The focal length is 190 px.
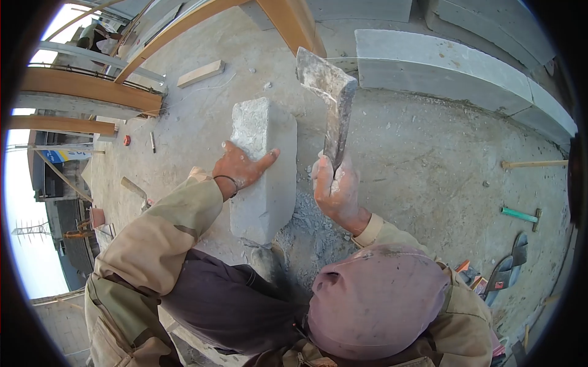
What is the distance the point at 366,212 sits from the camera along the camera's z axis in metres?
0.33

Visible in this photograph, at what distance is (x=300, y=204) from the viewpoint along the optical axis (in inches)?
22.65

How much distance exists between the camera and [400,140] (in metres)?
0.48

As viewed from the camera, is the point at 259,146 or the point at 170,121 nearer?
the point at 259,146

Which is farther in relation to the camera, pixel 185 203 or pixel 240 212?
pixel 240 212

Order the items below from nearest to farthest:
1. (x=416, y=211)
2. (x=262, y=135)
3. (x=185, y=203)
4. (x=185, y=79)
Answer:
1. (x=185, y=203)
2. (x=262, y=135)
3. (x=416, y=211)
4. (x=185, y=79)

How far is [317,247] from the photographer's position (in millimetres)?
559

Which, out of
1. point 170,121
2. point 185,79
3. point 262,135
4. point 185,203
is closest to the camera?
point 185,203

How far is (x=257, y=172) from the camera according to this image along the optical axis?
0.36m

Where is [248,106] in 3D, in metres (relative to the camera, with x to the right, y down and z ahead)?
(-0.108, -0.171, 0.398)

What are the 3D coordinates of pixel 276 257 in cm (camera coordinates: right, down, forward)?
(-6.5, 25.9, 60.0)

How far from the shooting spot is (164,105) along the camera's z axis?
31.74 inches

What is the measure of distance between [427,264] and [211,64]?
923 millimetres

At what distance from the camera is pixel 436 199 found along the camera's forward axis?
1.470 feet

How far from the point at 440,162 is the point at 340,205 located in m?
0.41

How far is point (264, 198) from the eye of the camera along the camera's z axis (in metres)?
0.40

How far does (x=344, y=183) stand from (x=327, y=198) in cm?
3.5

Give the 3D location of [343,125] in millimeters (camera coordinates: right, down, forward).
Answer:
(59, -68, 219)

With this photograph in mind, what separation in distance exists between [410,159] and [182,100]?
39.00 inches

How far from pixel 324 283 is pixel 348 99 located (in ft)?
0.65

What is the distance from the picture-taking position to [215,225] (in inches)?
27.52

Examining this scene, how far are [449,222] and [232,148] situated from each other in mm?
651
